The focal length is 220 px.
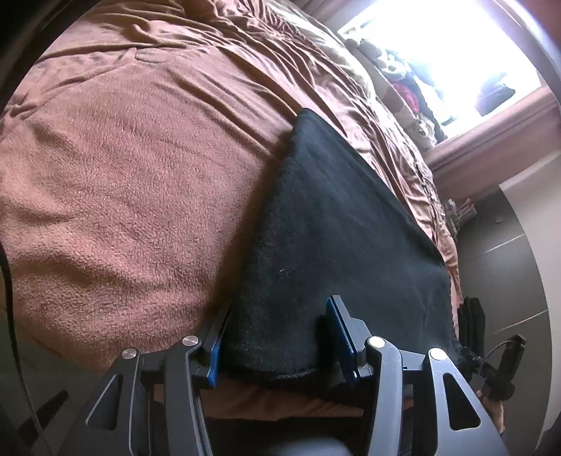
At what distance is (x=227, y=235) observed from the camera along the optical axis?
0.137 metres

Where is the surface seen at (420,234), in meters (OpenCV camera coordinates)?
(0.234, -0.011, 0.308)

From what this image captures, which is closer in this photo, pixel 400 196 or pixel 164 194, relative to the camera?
pixel 164 194

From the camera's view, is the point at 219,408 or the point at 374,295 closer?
the point at 219,408

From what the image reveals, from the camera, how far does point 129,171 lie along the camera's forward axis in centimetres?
10.4

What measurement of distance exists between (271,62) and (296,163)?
353mm

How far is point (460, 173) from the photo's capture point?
1317 millimetres

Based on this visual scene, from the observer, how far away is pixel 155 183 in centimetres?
11.4

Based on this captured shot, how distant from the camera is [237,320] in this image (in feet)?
0.305

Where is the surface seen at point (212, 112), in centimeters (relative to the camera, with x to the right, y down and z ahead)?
(-6.8, -12.6, 17.4)

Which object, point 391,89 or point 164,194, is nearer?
point 164,194

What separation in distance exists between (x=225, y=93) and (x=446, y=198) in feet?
6.890

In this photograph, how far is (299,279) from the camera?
13.0cm

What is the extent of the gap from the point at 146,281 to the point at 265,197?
0.114m

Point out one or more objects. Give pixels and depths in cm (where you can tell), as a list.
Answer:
- bright window [438, 46]
- brown blanket [122, 158]: 10.3 cm
- black pants [333, 218]: 18.3 cm

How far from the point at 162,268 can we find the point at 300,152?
161mm

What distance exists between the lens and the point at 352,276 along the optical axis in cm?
17.2

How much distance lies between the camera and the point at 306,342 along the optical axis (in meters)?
0.106
